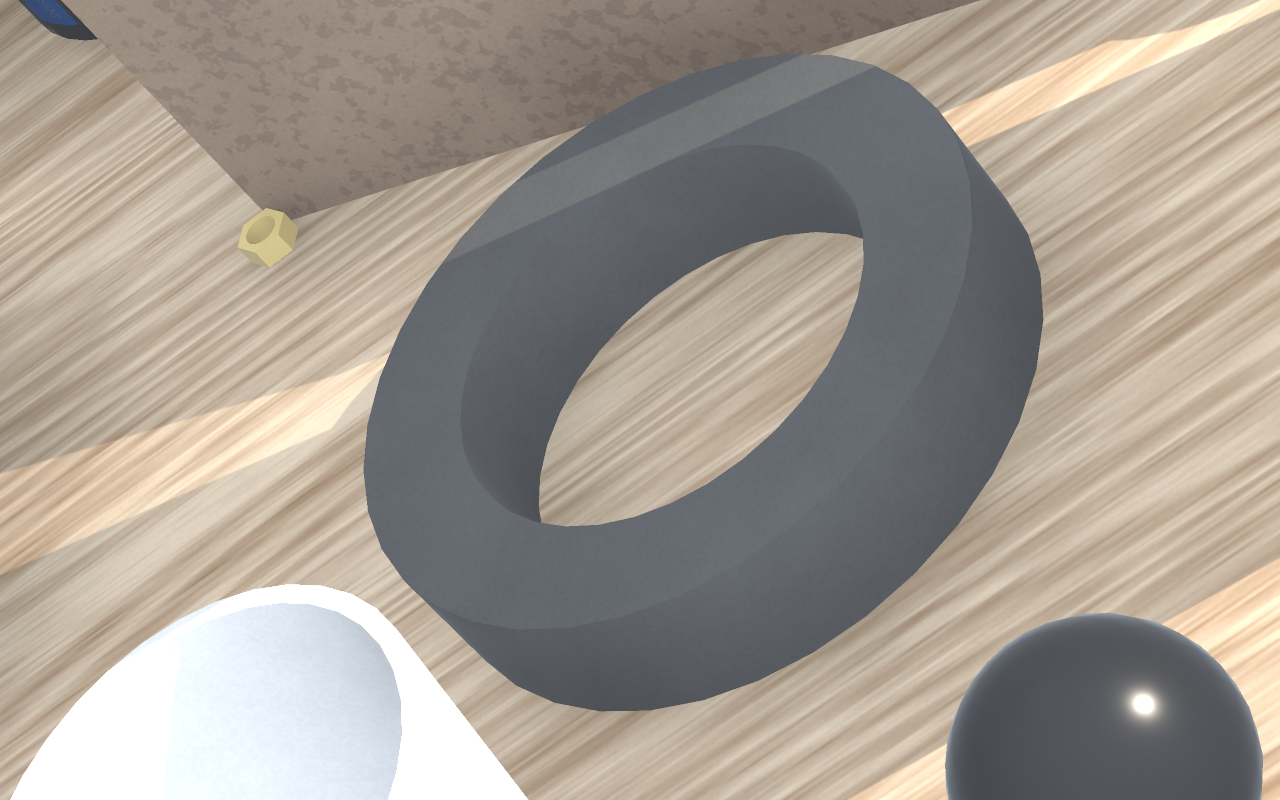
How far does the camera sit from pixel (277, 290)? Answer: 75.0 cm
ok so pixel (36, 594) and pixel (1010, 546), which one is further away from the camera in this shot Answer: pixel (36, 594)
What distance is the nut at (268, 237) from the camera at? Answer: 75.3 cm
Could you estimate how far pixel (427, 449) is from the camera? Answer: 65.8 cm
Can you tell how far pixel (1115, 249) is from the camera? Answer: 63.4 cm
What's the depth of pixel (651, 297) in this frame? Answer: 68.9 cm
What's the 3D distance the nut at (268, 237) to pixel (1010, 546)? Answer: 19.9 cm
